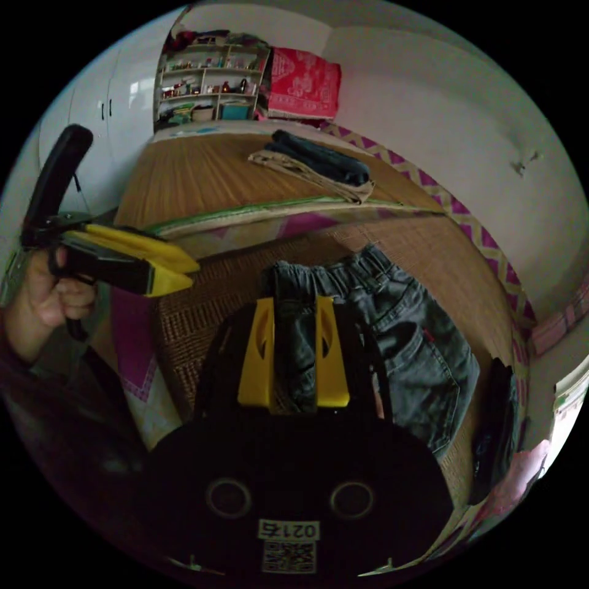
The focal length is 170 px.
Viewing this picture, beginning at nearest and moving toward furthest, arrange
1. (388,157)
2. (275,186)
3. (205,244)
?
(205,244) → (275,186) → (388,157)

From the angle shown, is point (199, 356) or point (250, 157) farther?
point (250, 157)

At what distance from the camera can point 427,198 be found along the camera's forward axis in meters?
1.250

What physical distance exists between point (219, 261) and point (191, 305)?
98 mm

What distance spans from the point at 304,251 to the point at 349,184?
1.360 ft

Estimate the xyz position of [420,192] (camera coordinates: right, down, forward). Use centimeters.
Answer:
(124.3, -106.0, 127.5)

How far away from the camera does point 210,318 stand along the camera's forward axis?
0.245 m

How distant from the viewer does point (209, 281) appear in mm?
273

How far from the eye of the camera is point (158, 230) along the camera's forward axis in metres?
0.294

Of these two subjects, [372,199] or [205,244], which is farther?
[372,199]

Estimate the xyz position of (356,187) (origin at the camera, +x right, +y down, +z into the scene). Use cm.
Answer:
(22.7, -42.0, 55.3)

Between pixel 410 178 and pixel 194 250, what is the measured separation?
2434 mm

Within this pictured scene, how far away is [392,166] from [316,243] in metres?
2.330

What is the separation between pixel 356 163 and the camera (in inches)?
21.57

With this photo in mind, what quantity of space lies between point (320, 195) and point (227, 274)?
0.447 m

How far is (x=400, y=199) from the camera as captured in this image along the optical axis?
84.3 cm

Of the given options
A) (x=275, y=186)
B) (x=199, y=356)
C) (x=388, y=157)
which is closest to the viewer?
(x=199, y=356)

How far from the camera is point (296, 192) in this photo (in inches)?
20.02

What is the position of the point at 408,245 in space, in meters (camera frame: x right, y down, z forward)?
(0.413, -0.195, 0.542)

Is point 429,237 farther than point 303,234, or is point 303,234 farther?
point 429,237

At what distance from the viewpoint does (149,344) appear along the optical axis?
0.657 feet

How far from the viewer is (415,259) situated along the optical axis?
1.661 ft

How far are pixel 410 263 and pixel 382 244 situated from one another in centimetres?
11.3
